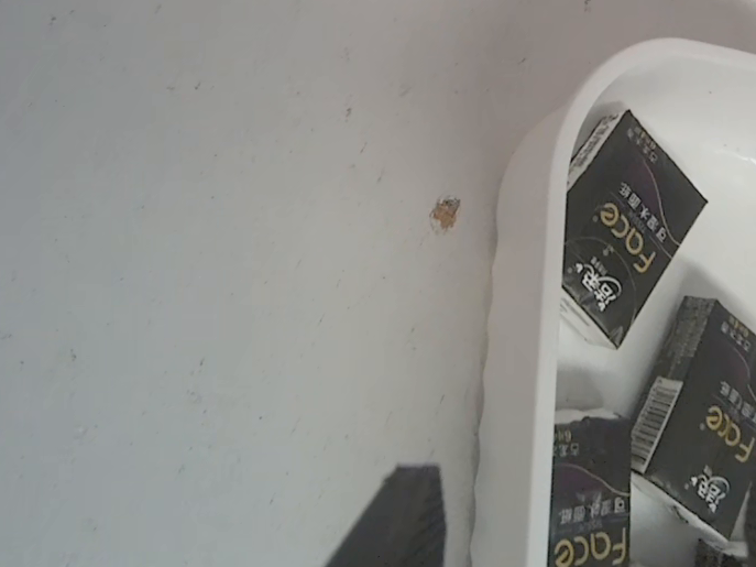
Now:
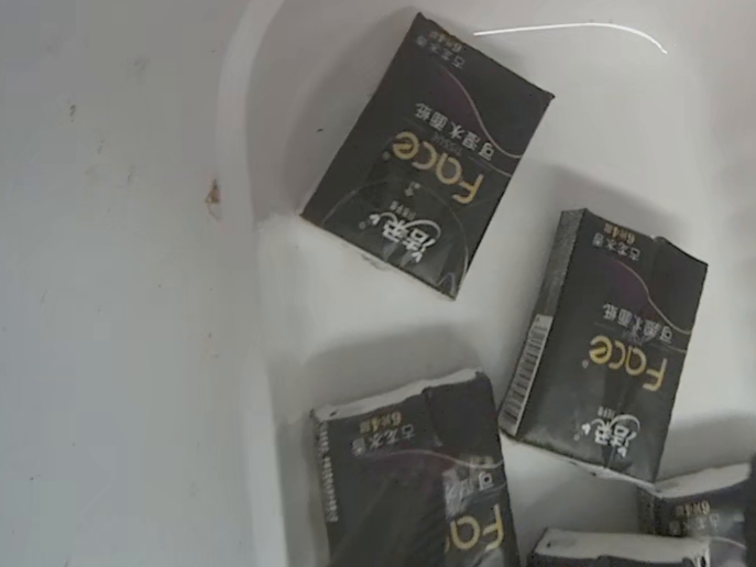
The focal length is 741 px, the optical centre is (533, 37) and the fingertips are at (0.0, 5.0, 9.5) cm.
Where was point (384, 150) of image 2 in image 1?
[594, 214]
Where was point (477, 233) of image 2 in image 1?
[641, 299]
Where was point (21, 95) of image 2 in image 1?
[314, 90]
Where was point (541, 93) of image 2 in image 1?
[700, 197]
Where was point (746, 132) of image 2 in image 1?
out of view
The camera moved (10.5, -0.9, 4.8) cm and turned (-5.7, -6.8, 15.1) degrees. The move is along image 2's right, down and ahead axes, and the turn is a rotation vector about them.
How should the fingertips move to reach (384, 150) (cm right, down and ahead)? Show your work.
Same point in image 1: (594, 214)
Lens distortion: small
Corrected for the turn = (594, 214) rotated by (5.7, 6.8, -15.1) degrees = (716, 108)
Disparity in x = 716 − 384 = 332 px
Pixels from centre = 716 − 533 = 183 px
Depth = (focal length × move right − pixels from centre × move ahead) / disparity = (741 × 10.5 − 183 × 4.8) / 332 = (7780.5 − 878.4) / 332 = 6902.1 / 332 = 20.8 cm
Right of the camera ≈ -4.2 cm
Down from the camera ≈ 3.0 cm
From the fingertips = (right, down, depth) − fingertips = (-4.2, 3.0, 20.8) − (0.0, 5.0, 9.5) = (-4.2, -2.0, 11.3) cm
Is that point where the fingertips would close? no
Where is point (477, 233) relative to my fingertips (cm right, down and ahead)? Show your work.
Same point in image 1: (641, 299)
Lens distortion: small
Corrected for the turn = (641, 299) rotated by (5.7, 6.8, -15.1) degrees = (783, 177)
Disparity in x = 783 − 477 = 306 px
Pixels from centre = 783 − 533 = 250 px
Depth = (focal length × move right − pixels from centre × move ahead) / disparity = (741 × 10.5 − 250 × 4.8) / 306 = (7780.5 − 1200) / 306 = 6580.5 / 306 = 21.5 cm
Right of the camera ≈ -1.7 cm
Down from the camera ≈ 5.3 cm
From the fingertips = (right, down, depth) − fingertips = (-1.7, 5.3, 21.5) − (0.0, 5.0, 9.5) = (-1.7, 0.3, 12.0) cm
Is that point where the fingertips would close? no
